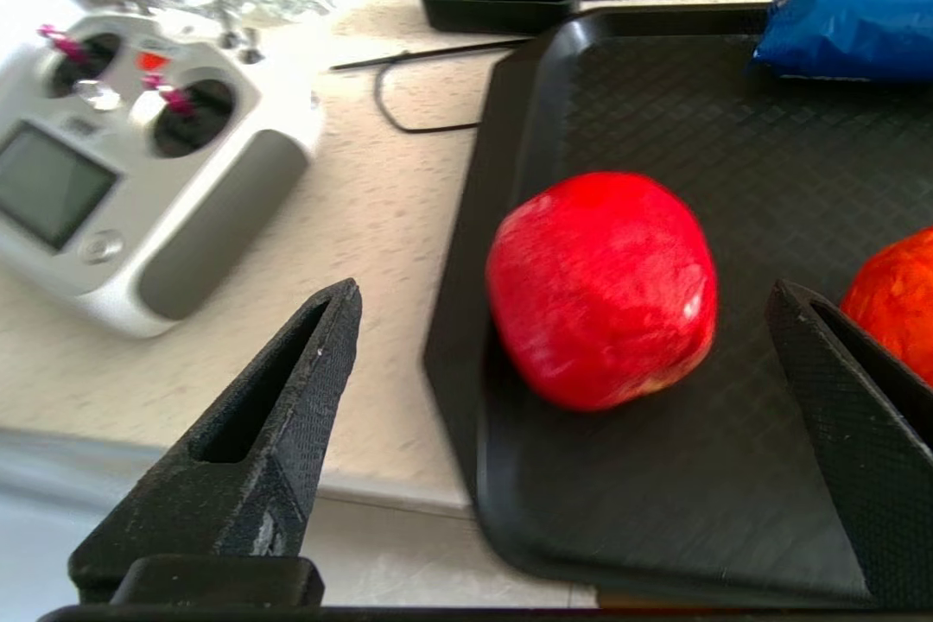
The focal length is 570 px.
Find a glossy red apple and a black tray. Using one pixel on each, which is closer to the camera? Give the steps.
Glossy red apple: pixel (601, 288), depth ≈ 17.9 cm
Black tray: pixel (656, 536), depth ≈ 20.9 cm
Depths: 17.9 < 20.9
Closer to the camera: glossy red apple
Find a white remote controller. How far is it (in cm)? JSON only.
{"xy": [113, 155], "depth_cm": 27.9}
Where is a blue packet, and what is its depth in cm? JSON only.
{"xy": [885, 39], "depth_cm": 26.2}
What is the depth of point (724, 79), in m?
0.303
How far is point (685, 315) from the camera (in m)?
0.180
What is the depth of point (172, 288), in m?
0.276
